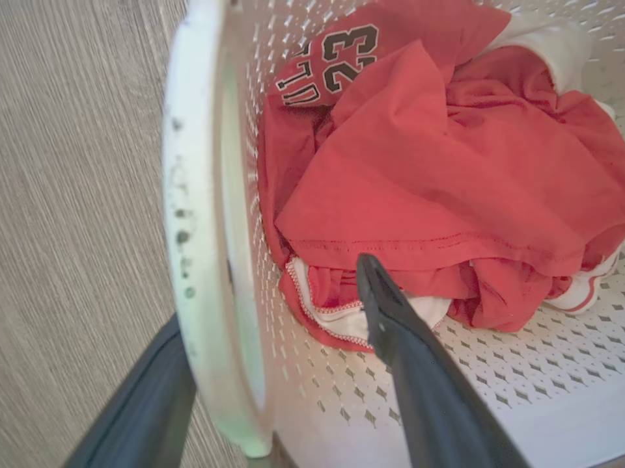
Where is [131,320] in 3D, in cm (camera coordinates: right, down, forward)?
(-13.4, 6.4, 23.0)

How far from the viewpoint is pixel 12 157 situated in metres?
0.194

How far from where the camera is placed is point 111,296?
22.4 cm

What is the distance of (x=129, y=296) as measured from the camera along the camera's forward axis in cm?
22.7

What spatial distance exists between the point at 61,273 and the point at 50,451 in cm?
15.1

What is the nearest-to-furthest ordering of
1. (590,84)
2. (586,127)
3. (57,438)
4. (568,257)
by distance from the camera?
(568,257), (586,127), (590,84), (57,438)

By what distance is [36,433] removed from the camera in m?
0.234

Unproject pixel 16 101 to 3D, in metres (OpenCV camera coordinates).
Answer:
(-0.193, -0.086, 0.191)

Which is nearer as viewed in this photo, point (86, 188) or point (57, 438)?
point (86, 188)

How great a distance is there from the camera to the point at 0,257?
0.204 meters

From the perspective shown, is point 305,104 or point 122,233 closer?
point 305,104

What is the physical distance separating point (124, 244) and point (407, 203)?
0.632ft

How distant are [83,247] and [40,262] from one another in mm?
30

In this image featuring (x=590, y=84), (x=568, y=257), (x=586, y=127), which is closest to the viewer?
(x=568, y=257)

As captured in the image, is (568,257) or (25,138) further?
(25,138)

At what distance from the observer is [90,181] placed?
0.681 ft

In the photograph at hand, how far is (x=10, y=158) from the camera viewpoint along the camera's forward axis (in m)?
0.194

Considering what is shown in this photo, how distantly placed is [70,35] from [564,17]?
1.009 feet

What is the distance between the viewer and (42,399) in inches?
9.03

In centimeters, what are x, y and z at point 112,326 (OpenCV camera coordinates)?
(-14.7, 6.8, 22.8)

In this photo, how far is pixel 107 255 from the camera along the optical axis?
0.716ft

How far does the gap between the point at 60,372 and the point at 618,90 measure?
44.0 centimetres

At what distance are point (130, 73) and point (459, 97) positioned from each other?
209 mm
